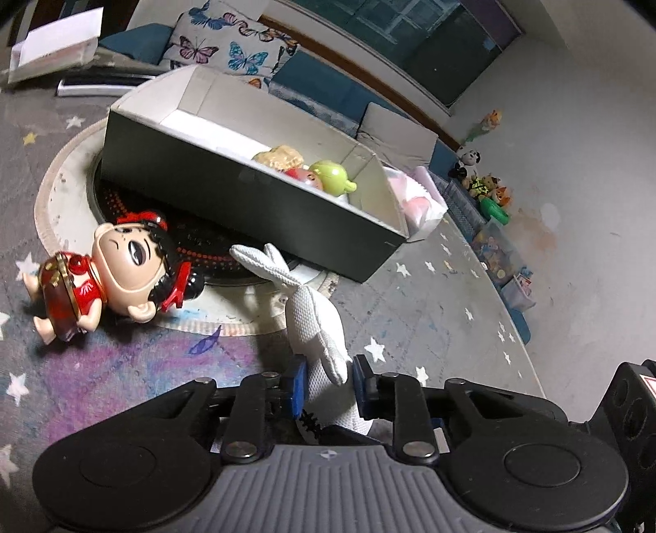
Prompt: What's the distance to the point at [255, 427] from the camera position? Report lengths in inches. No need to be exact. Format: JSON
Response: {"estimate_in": 3}

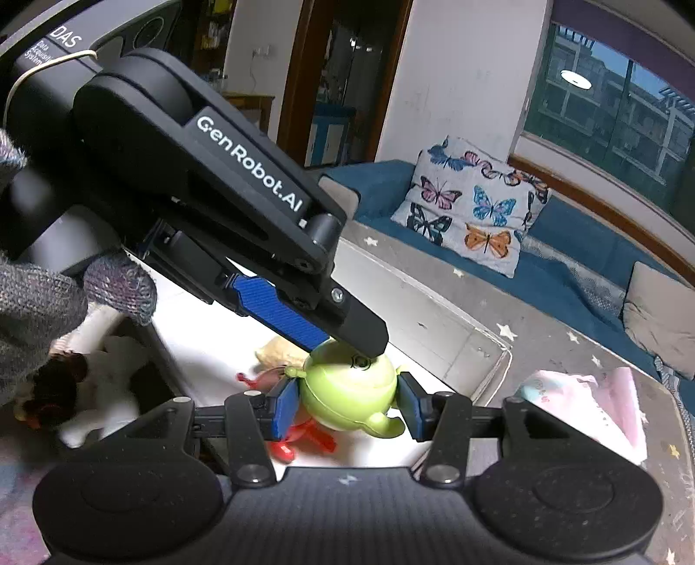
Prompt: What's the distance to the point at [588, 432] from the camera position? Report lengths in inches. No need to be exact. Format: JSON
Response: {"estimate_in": 7}

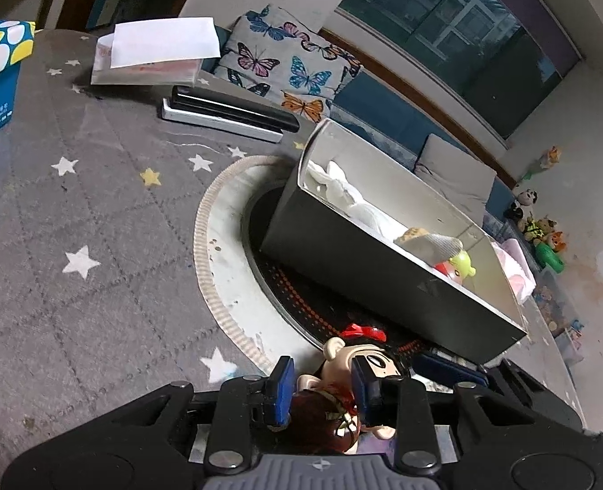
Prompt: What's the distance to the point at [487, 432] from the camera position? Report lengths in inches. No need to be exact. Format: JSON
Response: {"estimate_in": 2}

